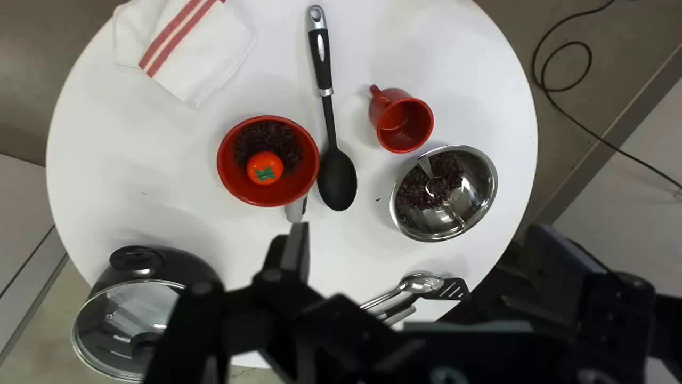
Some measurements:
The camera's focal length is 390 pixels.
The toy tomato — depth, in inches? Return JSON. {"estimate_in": 25.5}
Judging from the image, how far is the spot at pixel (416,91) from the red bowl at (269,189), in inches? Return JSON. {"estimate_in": 11.9}
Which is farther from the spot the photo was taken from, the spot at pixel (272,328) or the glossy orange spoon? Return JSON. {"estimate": null}
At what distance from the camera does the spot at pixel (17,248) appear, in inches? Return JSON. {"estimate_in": 47.2}
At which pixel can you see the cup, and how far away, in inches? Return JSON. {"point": [396, 119], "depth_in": 25.7}
